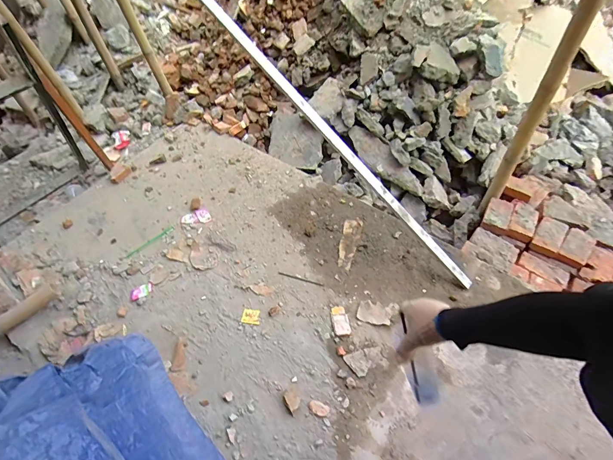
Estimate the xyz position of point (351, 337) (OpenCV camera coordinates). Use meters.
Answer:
(0.170, 0.420, 1.389)

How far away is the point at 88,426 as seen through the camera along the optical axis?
701mm

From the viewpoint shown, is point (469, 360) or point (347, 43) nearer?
point (469, 360)

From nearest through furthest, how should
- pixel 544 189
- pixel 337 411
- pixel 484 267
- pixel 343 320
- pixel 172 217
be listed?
pixel 337 411 → pixel 343 320 → pixel 484 267 → pixel 172 217 → pixel 544 189

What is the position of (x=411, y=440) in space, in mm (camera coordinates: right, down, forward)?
(338, 689, 1197)

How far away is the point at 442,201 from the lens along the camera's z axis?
1969 mm

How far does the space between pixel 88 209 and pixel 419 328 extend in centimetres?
183.8

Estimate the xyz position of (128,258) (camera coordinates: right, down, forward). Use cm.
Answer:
(-88.1, 13.6, 160.3)

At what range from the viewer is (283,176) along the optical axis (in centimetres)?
193.6

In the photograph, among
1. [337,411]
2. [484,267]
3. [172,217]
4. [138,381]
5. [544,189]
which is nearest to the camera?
[138,381]

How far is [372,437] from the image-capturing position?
1.203m

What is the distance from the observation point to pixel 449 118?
6.169 ft

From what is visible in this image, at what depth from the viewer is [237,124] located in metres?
2.157

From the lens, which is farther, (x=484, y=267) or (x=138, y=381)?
(x=484, y=267)

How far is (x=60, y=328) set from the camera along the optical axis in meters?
1.376

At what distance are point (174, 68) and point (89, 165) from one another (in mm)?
993

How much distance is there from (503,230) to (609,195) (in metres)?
0.970

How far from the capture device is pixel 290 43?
213.4 centimetres

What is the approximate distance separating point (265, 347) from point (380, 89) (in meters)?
1.482

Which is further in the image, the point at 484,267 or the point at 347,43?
the point at 347,43

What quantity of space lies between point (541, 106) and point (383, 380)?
4.349 ft

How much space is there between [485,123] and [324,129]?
45.39 inches

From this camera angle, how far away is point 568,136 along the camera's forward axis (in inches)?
91.82
